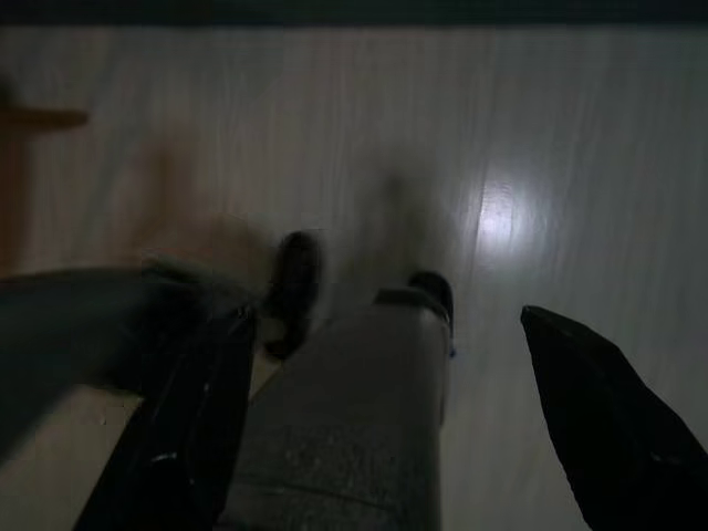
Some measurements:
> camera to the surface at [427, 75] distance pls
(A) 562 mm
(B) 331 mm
A
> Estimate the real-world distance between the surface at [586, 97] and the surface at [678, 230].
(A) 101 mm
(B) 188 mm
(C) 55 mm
B
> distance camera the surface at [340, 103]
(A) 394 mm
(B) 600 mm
B
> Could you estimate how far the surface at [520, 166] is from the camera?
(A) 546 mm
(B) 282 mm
A
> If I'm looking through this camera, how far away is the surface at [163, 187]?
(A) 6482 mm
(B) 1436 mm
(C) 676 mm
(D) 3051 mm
C
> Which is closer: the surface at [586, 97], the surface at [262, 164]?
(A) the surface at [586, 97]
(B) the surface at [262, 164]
A
